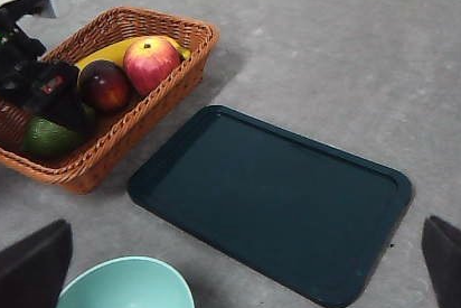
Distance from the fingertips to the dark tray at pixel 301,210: 38 cm.
